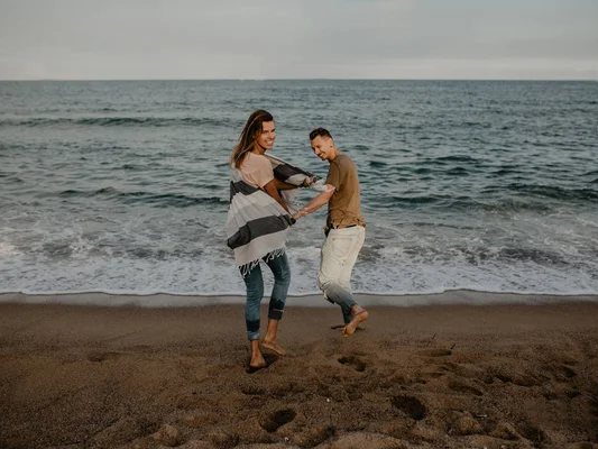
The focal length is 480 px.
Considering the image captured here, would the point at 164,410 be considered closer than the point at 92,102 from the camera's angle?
Yes

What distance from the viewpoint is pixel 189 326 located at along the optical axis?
5.10 m

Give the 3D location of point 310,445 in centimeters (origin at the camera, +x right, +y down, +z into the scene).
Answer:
(7, 136, 296)

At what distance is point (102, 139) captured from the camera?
22.2 metres

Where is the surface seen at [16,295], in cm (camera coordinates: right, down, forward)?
(-346, 87, 588)

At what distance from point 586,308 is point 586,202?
22.7 ft

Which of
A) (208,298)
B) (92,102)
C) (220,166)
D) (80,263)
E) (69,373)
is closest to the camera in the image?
(69,373)

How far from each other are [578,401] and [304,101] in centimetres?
4875

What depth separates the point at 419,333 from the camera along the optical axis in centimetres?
487

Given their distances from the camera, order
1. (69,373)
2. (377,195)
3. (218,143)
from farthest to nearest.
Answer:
(218,143)
(377,195)
(69,373)

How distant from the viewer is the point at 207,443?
2.95 metres

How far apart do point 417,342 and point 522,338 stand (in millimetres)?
1073

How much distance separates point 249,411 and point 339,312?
7.63 feet

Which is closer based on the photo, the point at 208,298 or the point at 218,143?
the point at 208,298

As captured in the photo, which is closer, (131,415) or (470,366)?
(131,415)

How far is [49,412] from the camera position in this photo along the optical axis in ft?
11.2

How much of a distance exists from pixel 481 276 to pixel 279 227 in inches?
158

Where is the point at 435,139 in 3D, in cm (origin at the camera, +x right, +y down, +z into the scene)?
(636, -393, 2229)

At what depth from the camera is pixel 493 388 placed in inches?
145

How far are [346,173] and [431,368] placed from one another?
1.78m

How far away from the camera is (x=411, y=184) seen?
44.3 ft

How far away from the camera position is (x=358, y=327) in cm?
501

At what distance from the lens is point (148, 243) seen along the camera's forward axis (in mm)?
8269
